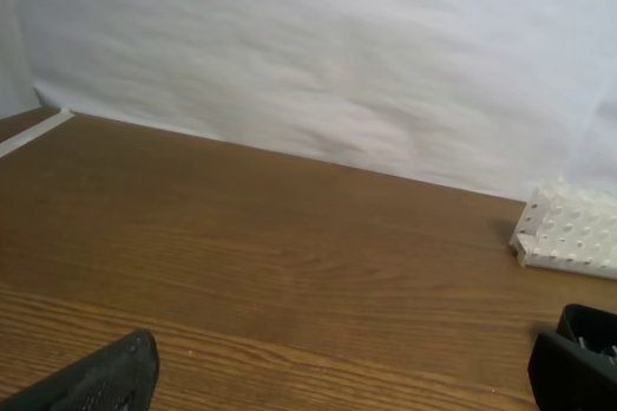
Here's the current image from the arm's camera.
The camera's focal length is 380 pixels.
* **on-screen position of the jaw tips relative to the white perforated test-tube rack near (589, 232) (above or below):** below
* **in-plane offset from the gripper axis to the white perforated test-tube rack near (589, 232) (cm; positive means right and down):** +26.7, +14.2
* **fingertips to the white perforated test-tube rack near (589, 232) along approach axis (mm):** 332
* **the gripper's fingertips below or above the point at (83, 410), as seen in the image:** above
